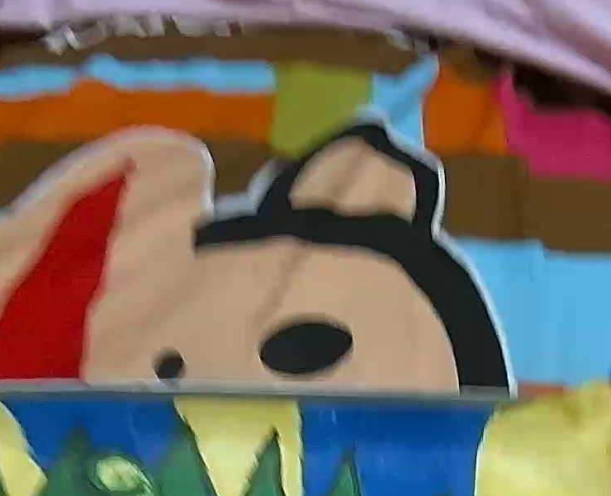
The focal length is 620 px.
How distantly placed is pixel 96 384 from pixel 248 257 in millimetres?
100

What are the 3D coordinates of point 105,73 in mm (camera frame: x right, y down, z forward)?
(-142, -128, 407)

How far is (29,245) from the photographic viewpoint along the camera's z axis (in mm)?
290

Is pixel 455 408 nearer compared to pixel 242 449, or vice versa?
pixel 242 449

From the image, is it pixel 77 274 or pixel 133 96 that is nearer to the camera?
pixel 77 274

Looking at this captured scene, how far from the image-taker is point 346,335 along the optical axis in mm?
306

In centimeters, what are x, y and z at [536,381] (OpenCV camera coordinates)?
(12.7, 7.1, 31.3)

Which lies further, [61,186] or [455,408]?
[61,186]

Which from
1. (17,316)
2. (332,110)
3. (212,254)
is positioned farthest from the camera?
(332,110)

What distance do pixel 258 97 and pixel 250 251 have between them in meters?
0.127

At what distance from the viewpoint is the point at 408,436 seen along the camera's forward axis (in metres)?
0.269

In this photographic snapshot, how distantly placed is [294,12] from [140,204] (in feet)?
0.731

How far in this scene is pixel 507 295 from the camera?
338 millimetres

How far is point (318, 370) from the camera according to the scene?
29.2cm

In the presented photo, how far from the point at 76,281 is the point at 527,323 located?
0.799ft

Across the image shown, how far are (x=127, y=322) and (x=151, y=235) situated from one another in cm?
4.8

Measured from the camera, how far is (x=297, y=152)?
0.345 meters

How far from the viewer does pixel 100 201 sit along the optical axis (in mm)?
312

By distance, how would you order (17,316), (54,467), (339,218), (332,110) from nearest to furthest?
1. (54,467)
2. (17,316)
3. (339,218)
4. (332,110)

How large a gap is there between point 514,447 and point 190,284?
0.177m

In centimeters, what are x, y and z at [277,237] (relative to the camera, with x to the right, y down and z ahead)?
(-1.4, -0.6, 31.4)

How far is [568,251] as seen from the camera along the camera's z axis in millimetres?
358

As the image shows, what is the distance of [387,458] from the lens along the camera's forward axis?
263 mm
